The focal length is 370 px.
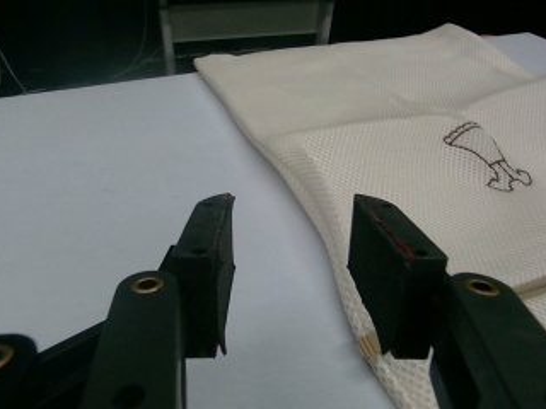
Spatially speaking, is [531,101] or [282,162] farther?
[531,101]

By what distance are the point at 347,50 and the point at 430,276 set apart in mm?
438

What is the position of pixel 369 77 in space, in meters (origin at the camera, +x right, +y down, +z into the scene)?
(0.106, -0.140, 0.413)

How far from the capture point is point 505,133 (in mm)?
349

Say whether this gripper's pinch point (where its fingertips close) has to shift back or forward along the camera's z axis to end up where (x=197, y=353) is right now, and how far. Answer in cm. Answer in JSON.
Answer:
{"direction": "back", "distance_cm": 3.4}

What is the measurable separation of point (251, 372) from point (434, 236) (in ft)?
0.499

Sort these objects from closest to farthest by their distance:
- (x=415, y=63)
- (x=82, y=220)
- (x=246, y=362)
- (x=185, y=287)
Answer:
(x=185, y=287)
(x=246, y=362)
(x=82, y=220)
(x=415, y=63)

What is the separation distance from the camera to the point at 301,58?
1.411 ft

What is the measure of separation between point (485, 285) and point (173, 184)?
0.240 meters

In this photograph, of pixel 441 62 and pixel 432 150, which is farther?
pixel 441 62

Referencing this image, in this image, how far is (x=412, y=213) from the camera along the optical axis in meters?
0.266

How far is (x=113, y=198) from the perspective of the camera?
0.265 meters

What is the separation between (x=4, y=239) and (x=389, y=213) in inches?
9.91

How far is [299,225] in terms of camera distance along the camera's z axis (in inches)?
10.28

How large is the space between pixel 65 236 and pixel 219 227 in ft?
0.657

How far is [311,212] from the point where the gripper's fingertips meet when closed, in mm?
145

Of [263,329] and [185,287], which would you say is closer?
[185,287]

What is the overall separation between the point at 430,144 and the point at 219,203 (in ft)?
0.889

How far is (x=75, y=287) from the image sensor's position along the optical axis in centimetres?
21.5

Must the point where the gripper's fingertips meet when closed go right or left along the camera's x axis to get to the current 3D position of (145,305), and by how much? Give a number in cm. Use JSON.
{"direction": "left", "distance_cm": 2.7}

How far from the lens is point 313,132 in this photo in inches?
11.58

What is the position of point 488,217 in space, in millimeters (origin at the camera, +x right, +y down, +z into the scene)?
(156, 9, 273)

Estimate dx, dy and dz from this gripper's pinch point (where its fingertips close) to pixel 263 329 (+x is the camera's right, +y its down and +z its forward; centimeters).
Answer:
(-1.0, 6.2, 9.2)

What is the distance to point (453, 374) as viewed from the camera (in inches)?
2.68

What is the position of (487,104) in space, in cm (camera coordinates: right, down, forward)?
(21.2, -9.9, 37.5)

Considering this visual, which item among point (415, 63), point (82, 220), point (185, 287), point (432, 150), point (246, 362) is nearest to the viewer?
point (185, 287)

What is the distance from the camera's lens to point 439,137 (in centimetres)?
32.5
